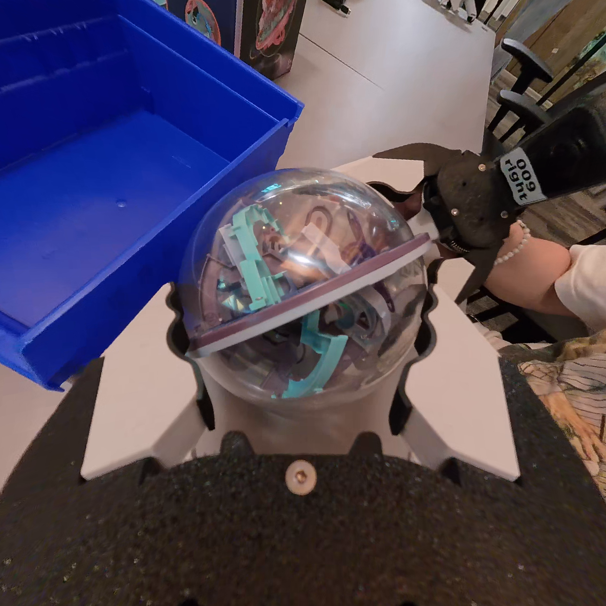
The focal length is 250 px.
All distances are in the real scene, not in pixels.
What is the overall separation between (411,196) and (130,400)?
23.5cm

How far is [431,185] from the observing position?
20.4 centimetres

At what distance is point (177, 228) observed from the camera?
16.4cm

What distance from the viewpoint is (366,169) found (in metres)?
0.189

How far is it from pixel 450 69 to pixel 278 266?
1036 mm

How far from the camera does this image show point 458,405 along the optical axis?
6.8 centimetres

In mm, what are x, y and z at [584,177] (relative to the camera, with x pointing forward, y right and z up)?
(137, 151, 68)

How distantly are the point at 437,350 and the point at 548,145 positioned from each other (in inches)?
6.18

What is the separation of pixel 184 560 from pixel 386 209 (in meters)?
0.142

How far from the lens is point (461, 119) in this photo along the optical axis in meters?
0.623

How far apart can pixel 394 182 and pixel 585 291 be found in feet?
1.048

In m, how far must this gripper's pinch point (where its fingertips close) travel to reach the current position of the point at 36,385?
0.204

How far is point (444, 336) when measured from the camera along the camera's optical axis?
0.091 metres

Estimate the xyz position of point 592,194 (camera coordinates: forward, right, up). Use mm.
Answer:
(2882, 3279, 1225)

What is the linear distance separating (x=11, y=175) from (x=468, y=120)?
33.90 inches

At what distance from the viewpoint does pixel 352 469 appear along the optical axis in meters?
0.051

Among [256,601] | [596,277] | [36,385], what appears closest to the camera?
[256,601]

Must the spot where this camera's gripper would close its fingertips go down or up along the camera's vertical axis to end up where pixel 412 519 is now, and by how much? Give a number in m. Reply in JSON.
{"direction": "down", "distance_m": 0.052}

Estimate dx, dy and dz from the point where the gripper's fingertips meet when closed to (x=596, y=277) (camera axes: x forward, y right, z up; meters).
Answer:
(0.157, 0.357, 0.016)

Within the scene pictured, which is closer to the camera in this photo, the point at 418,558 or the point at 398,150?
the point at 418,558

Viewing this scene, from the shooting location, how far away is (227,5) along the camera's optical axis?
296 mm

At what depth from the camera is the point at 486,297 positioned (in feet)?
4.669

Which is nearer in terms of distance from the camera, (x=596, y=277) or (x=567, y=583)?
(x=567, y=583)

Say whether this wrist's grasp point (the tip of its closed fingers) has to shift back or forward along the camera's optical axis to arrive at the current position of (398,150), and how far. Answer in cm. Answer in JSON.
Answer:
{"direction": "forward", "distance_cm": 4.0}

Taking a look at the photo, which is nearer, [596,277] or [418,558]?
[418,558]

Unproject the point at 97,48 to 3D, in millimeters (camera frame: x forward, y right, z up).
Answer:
(248, -201, 248)

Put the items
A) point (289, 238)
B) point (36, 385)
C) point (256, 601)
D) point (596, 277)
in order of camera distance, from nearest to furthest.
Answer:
point (256, 601) < point (289, 238) < point (36, 385) < point (596, 277)
